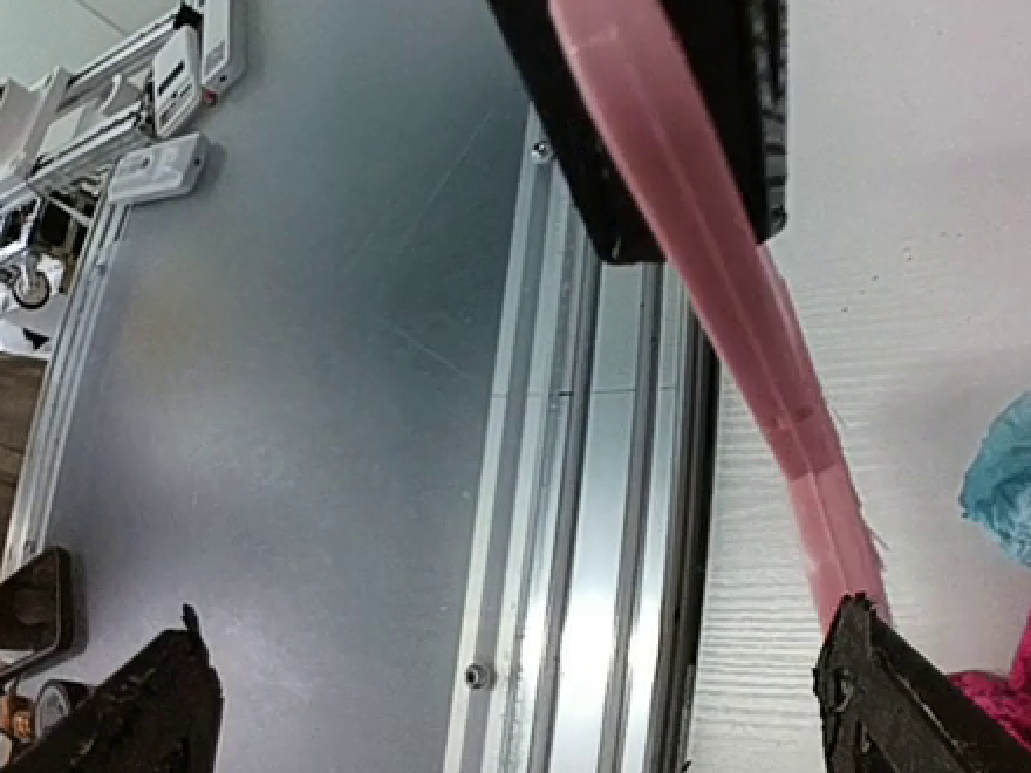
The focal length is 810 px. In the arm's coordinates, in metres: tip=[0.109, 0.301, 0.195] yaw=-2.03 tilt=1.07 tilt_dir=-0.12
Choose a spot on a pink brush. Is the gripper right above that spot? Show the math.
Pink brush: pixel (622, 48)
Where the gripper would land: (821, 658)
Offset right in the image ≈ 0.041 m (measured in the arm's xy plane; from this camera angle, the point appears left of the landing spot)
Offset up in the image ≈ 0.046 m
Image right, in the arm's axes = (cos(yaw), sin(yaw)) = (cos(-2.03), sin(-2.03)) = (-0.443, -0.896)
Image up, in the arm's axes = (-sin(yaw), cos(yaw)) = (0.896, -0.443)
Move = offset right * image right + offset up * image up = 0.041 * (-0.443, -0.896) + 0.046 * (0.896, -0.443) = (0.023, -0.057) m
New position = tip + move = (0.109, 0.301) + (0.023, -0.057) = (0.132, 0.244) m
Length of the move = sqrt(0.023^2 + (-0.057)^2) = 0.061 m
Lined up (within 0.02 m)? 0.061 >= 0.02, so no
